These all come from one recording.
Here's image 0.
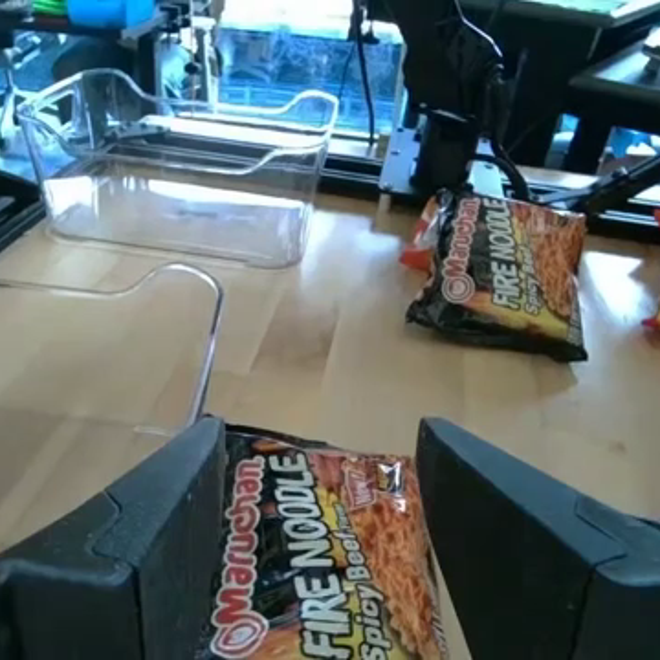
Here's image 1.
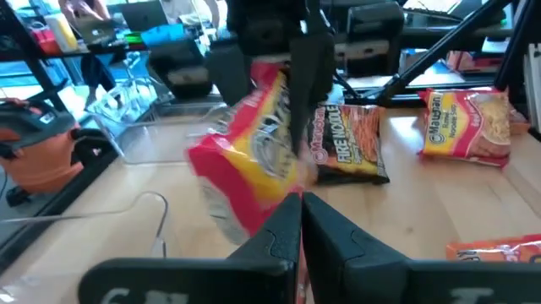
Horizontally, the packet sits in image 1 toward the right.
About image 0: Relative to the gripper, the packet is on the right.
